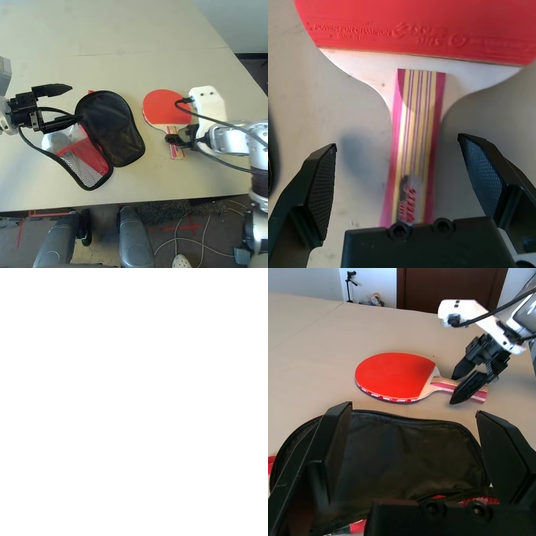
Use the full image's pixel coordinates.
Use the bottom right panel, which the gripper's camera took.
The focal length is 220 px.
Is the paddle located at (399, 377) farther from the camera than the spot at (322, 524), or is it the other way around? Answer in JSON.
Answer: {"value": "paddle located at (399, 377)"}
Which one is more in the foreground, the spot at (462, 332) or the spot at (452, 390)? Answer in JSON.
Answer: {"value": "spot at (452, 390)"}
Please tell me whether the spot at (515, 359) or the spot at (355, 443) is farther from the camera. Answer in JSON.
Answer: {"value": "spot at (515, 359)"}
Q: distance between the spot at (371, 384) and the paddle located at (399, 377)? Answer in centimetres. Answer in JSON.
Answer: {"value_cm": 6}
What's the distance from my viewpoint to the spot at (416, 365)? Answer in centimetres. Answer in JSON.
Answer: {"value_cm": 47}
